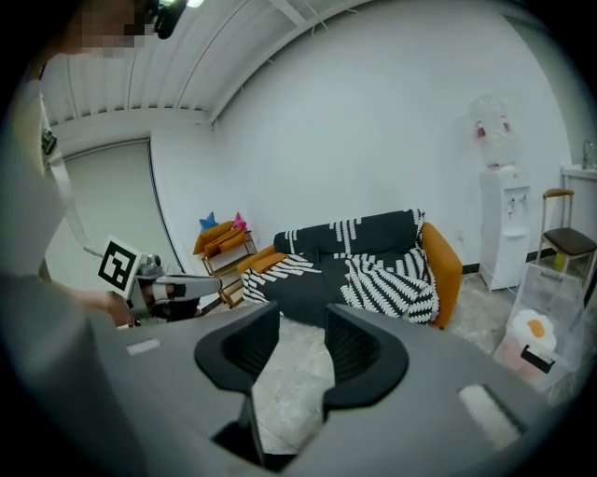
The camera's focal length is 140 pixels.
Query: How far off is the spot at (284, 133) from whoever took this picture, in centimetres? Format: JSON
Result: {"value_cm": 130.5}
Query: Need depth of the spot at (326, 167) from the camera. Use centimetres. Format: JSON
Result: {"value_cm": 121.1}
Query: Distance from the spot at (239, 237) to the spot at (379, 244), in centimetres? Format: JSON
Result: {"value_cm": 157.8}
Query: please estimate depth for the spot at (334, 147)
Use centimetres. Format: JSON
Result: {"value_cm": 111.1}
Query: Depth check: which is nearer the camera, the spot at (379, 244) or the spot at (239, 237)? Format: JSON
Result: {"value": "spot at (379, 244)"}
